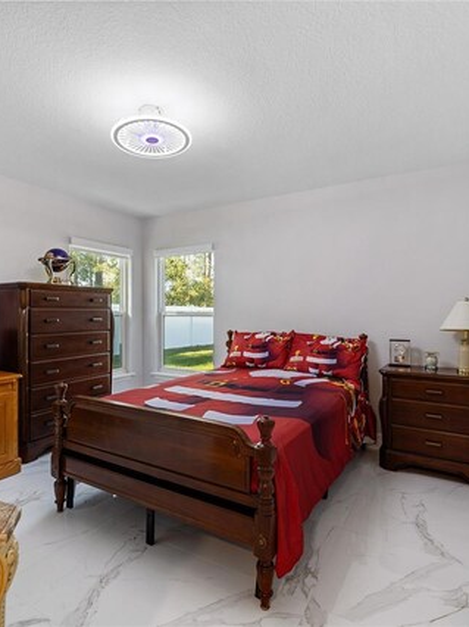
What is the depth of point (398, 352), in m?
3.33
